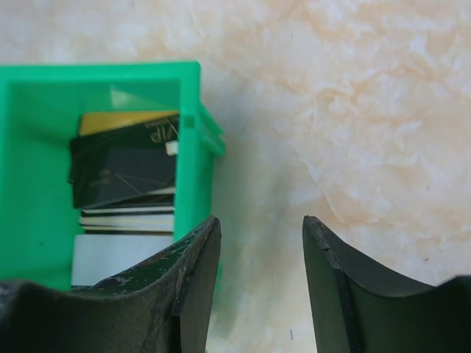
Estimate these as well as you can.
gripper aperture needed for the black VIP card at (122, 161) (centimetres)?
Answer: Best guess: 7.0 centimetres.
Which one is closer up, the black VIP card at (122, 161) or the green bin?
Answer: Looks like the green bin.
